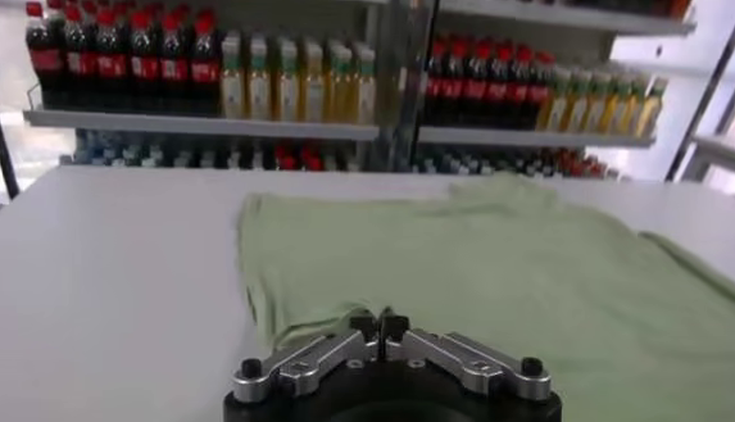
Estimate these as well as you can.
Please report the distance between the lens and the shirt at (493,259). Reply in plain English.

Along the camera's viewing axis, the shirt at (493,259) is 51.2 cm out.

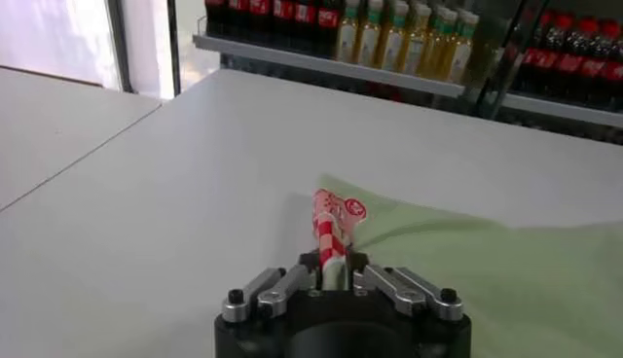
Please report the distance between the lens and the shirt at (458,264). Reply in plain English.

Along the camera's viewing axis, the shirt at (458,264) is 26.3 cm out.

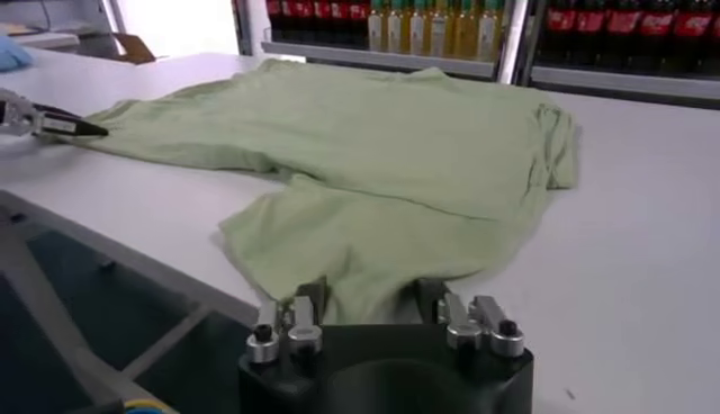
Please report the distance between the lens and the cloth at (371,146). Reply in plain English.

Along the camera's viewing axis, the cloth at (371,146) is 39.4 cm out.

